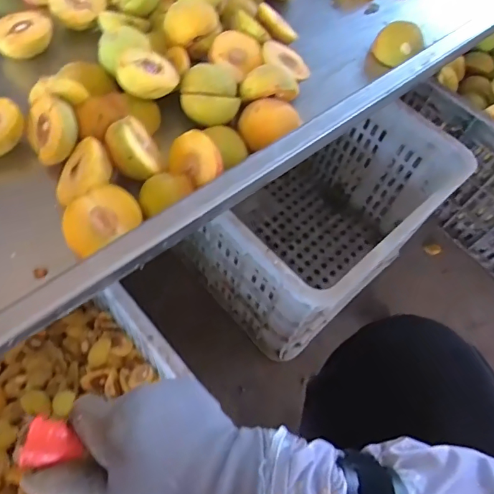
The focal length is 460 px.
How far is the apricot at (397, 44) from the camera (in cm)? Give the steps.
Endpoints: (373, 58), (419, 28)
Real size ≈ 6.9 cm
Apparent size = √((419 - 373)² + (58 - 28)²) = 55 px
Depth = focal length × real size / apparent size = 460 × 6.9 / 55 = 57.7 cm
